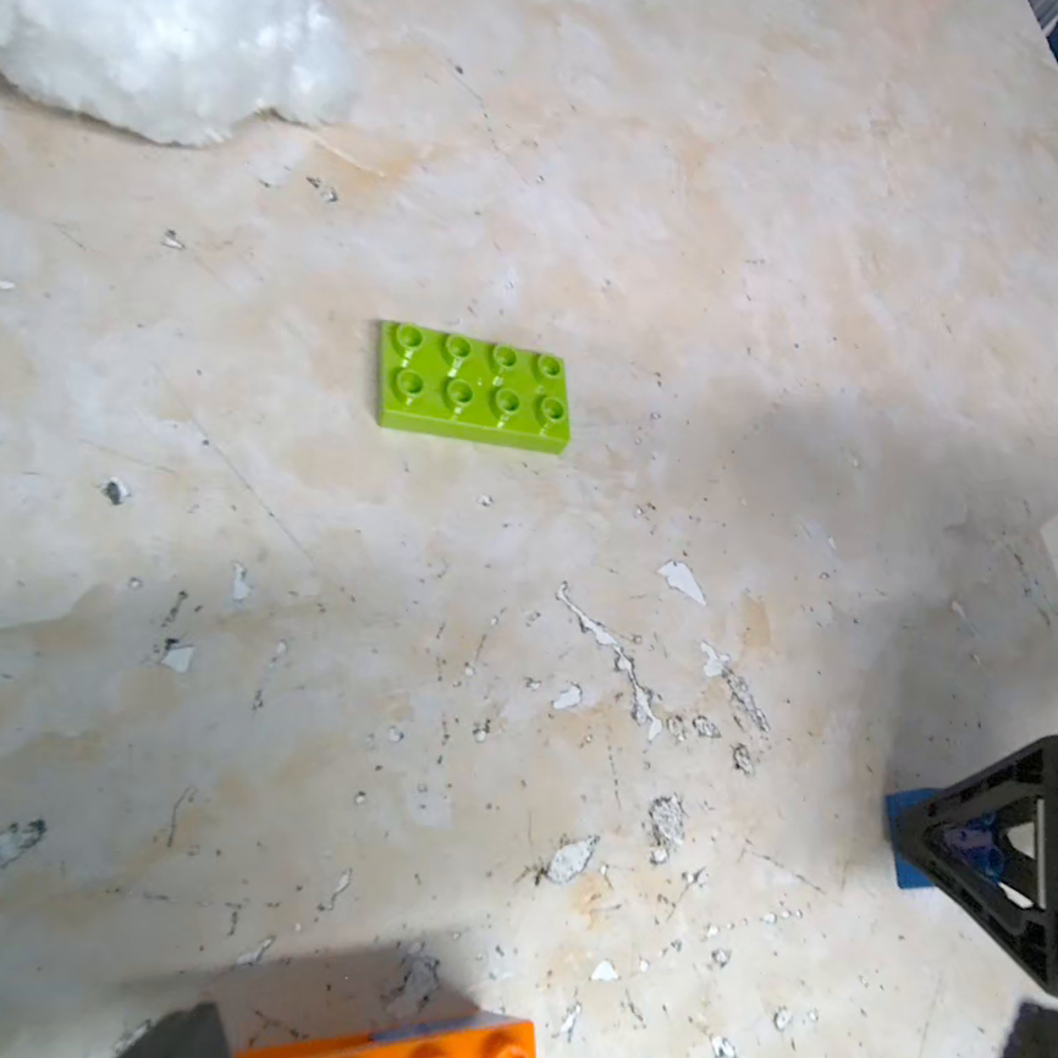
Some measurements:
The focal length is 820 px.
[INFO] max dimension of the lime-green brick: 6.1 centimeters
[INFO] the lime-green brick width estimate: 3.3 centimeters
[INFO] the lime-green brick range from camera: 26.6 centimeters
